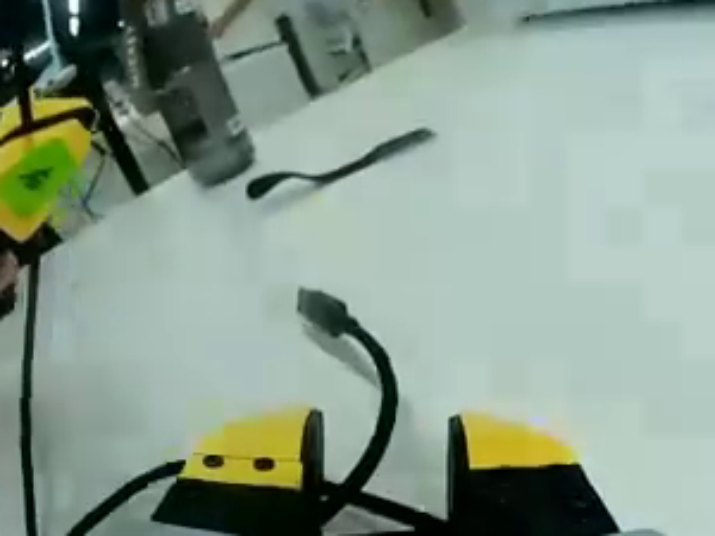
Is the spot at pixel column 511, row 156 or is the white desk at column 687, row 239 the farther one from the camera? Reply in plain English.
Farther: the spot at pixel column 511, row 156
Which one is deeper in the image, the spot at pixel column 375, row 234 or the spot at pixel column 480, row 53? Reply in plain English.
The spot at pixel column 480, row 53 is the more distant one.
Taking depth into account, what's the distance between the white desk at column 687, row 239 and the spot at pixel column 375, row 234? In metres, please. Reply in plain English.
approx 0.158 metres
How far away from the viewer does the spot at pixel column 189, row 213 sit? In metres, please. Reply in plain English.
I'd estimate 0.439 metres.
what is distance between the spot at pixel column 480, row 53 and the spot at pixel column 84, row 289
In metres, please. Reply in plain English.
About 0.496 metres.
Which one is farther, camera-wise: the spot at pixel column 84, row 289 or the spot at pixel column 415, row 184? Reply in plain English.
The spot at pixel column 84, row 289, it's more distant.
How far back from the lens is the spot at pixel column 153, row 22? In metres, please. Reply in plain English.
Around 0.384 metres.
What distance separates the spot at pixel column 415, row 184 from the spot at pixel column 511, row 156? In metres, please. Reply in plain English.
Around 0.060 metres, point to point.
